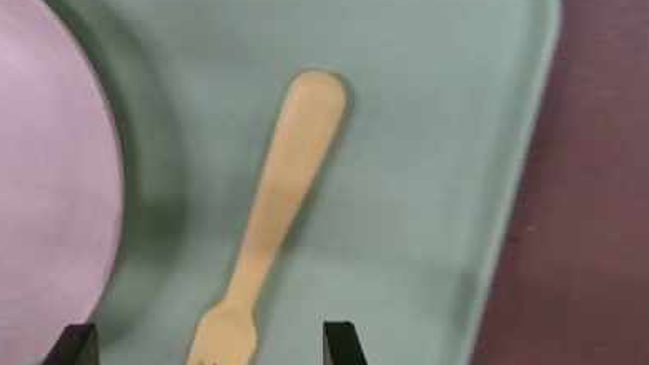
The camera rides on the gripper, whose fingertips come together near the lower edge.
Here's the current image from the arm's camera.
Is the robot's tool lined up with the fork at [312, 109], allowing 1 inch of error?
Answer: No.
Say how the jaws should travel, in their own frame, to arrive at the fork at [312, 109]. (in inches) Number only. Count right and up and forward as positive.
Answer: 1.4, 2.1, 3.5
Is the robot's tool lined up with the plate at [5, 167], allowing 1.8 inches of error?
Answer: No.
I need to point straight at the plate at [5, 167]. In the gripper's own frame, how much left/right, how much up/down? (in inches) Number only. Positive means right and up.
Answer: -4.0, 0.8
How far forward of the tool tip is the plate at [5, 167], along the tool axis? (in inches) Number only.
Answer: 5.4
